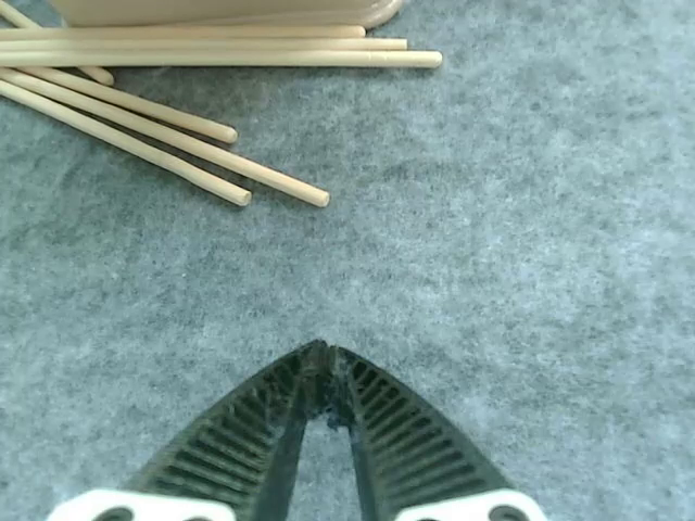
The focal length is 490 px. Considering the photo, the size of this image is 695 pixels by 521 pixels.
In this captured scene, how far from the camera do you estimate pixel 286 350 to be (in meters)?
0.153

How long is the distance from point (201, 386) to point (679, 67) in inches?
7.51

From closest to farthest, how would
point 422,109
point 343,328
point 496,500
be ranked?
point 496,500
point 343,328
point 422,109

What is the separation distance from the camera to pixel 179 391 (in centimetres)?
15.3

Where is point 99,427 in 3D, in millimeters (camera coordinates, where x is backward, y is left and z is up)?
(-152, 81, -51)

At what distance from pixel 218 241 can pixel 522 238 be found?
101 millimetres

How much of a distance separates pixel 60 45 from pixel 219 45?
6.4 cm

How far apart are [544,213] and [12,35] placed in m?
0.213

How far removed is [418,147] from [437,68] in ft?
0.107

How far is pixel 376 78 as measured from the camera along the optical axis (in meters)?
0.181

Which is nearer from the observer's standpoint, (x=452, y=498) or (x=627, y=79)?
(x=452, y=498)

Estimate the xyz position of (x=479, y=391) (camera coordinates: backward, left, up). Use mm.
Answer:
(-142, -35, -38)

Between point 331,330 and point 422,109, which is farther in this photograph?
point 422,109

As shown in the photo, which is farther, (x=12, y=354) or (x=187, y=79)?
(x=187, y=79)

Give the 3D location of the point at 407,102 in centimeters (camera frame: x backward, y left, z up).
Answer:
(-17.6, -1.7, 5.7)

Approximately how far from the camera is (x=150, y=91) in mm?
192

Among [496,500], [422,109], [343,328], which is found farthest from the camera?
[422,109]

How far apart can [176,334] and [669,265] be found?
154mm

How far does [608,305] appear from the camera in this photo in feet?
0.477

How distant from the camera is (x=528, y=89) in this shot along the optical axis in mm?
172

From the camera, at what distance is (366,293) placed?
6.13 inches

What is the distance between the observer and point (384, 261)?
158mm

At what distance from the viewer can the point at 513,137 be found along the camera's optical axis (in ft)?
0.547
